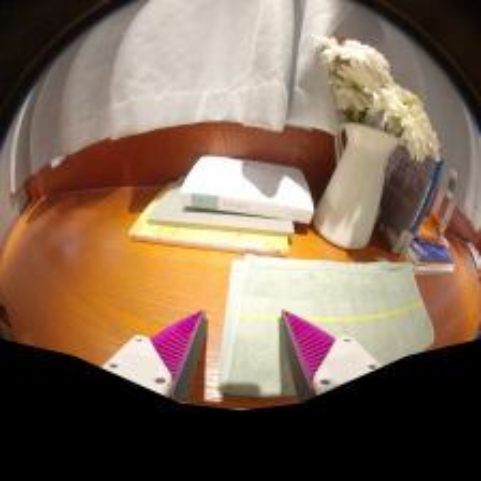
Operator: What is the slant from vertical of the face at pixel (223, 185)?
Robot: 83 degrees
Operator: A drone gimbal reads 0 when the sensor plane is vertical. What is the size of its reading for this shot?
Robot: 42 degrees
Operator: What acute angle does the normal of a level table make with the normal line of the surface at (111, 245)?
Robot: 0 degrees
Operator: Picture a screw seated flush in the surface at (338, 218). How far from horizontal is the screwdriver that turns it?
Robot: 13 degrees
